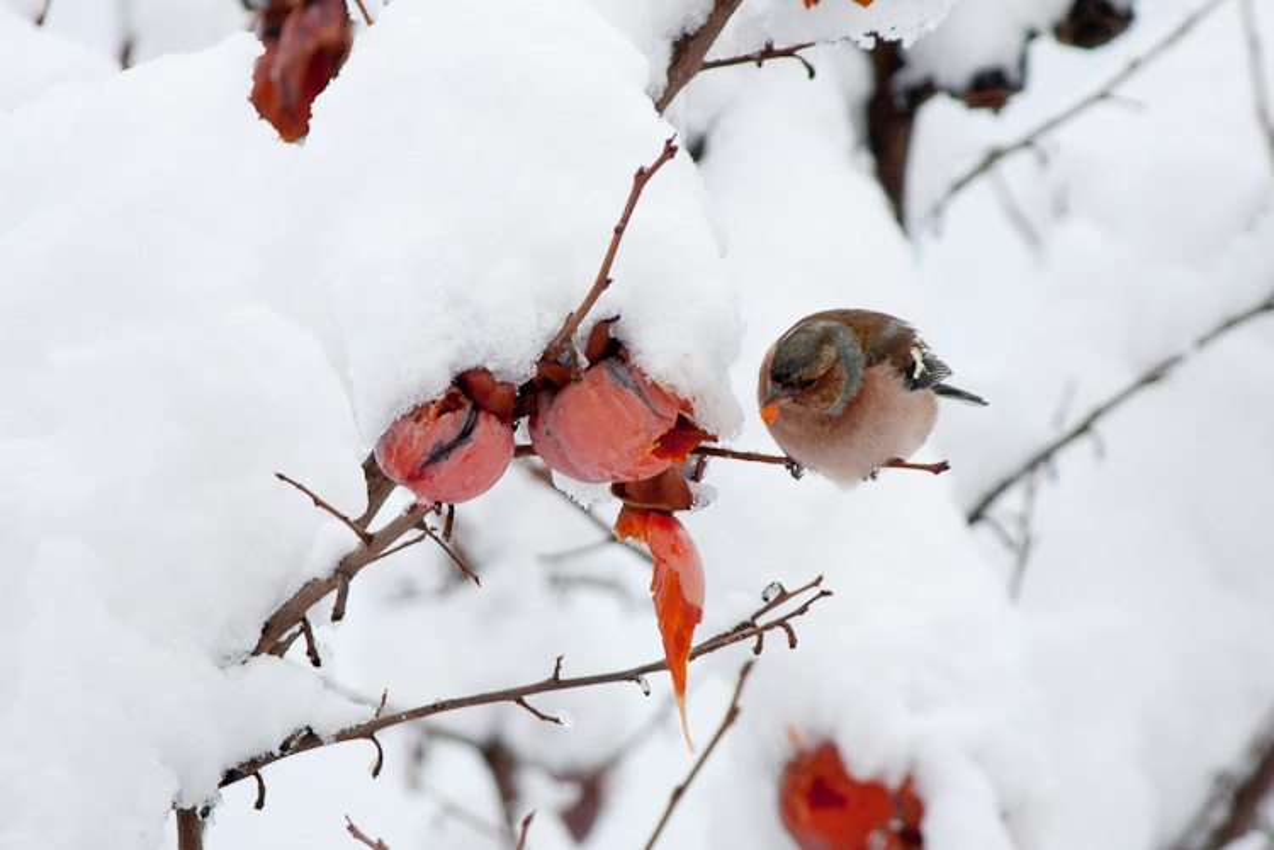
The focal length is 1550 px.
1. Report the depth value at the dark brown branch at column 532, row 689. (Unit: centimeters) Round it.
65 centimetres
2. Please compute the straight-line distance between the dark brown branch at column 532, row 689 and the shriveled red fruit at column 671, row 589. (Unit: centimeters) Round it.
8 centimetres
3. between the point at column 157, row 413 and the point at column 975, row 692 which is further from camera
The point at column 975, row 692
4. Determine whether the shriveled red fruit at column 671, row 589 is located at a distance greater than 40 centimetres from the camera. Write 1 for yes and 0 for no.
1
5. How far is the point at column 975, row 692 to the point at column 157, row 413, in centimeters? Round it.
55 centimetres
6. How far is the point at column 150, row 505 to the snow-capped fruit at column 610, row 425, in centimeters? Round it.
20 centimetres
